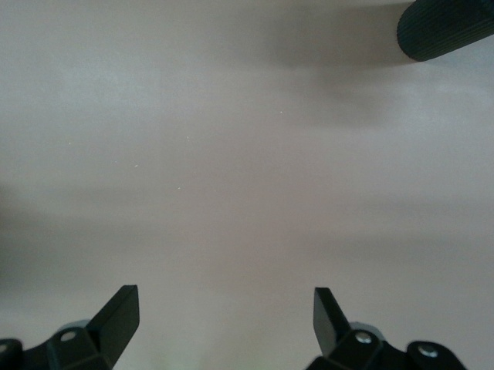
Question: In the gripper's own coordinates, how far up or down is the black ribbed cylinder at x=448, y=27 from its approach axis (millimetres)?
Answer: up by 226 mm

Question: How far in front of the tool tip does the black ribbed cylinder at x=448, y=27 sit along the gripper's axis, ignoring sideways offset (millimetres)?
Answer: 216 mm

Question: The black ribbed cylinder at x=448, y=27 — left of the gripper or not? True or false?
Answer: false

